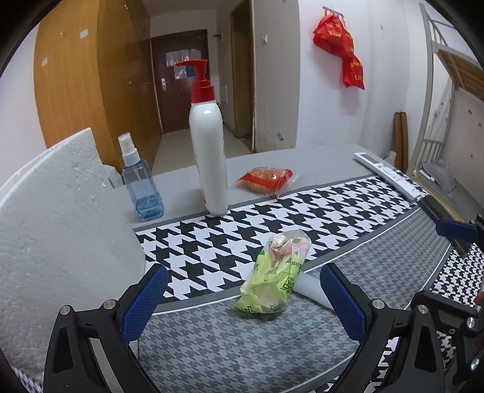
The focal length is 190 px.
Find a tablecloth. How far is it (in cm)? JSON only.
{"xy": [272, 342], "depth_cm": 12.9}
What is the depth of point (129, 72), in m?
1.18
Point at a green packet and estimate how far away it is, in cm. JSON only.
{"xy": [274, 274], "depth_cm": 13.6}
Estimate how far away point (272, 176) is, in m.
0.28
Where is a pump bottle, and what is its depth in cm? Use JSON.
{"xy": [210, 151], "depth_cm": 19.5}
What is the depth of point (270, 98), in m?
1.41
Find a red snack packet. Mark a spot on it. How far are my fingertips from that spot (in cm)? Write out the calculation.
Where the fingertips would meet: at (243, 258), depth ≈ 13.1 cm
Red snack packet: at (266, 178), depth ≈ 28.2 cm
Ahead = object depth - fingertip depth = 28.2 - 13.1 = 15.1 cm
Right of the fingertips ≈ 3.6 cm
Down from the fingertips ≈ -8.3 cm
Total distance = √(ahead² + right² + down²) = √(15.1² + 3.6² + (-8.3)²) = 17.6 cm
